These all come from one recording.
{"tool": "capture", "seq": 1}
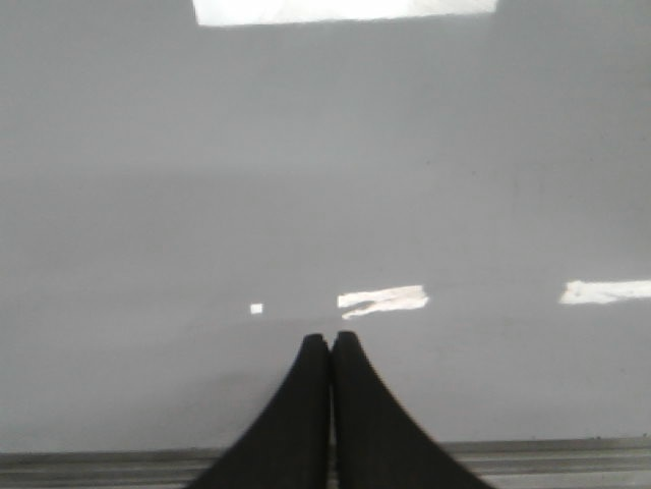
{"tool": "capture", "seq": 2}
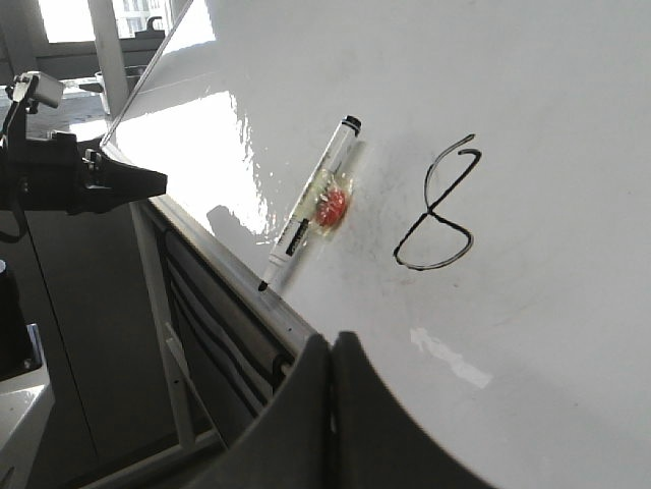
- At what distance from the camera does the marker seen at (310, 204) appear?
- 35.2 centimetres.
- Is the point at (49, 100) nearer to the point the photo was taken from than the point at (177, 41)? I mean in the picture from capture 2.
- Yes.
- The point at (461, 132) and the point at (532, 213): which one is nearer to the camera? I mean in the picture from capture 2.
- The point at (532, 213).
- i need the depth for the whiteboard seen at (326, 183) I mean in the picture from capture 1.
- 15.1 centimetres.
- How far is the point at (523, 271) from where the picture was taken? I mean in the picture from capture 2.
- 24.4 centimetres.
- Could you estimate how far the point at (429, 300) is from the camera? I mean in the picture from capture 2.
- 27.5 centimetres.
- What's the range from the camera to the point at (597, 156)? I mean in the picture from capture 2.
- 24.2 centimetres.
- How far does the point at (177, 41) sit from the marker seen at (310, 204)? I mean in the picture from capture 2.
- 61.4 centimetres.
